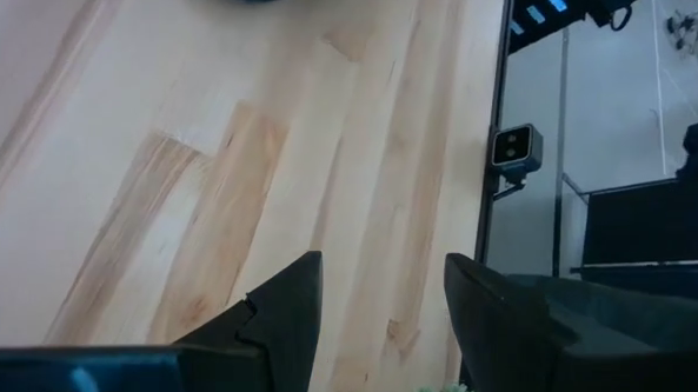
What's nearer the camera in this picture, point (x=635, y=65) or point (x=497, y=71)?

point (x=497, y=71)

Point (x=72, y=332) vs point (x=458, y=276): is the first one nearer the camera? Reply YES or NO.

NO

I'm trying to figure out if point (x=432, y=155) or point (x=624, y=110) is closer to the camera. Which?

point (x=432, y=155)

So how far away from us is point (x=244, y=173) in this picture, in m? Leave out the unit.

0.269

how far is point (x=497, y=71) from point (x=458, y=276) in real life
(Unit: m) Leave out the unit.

0.456

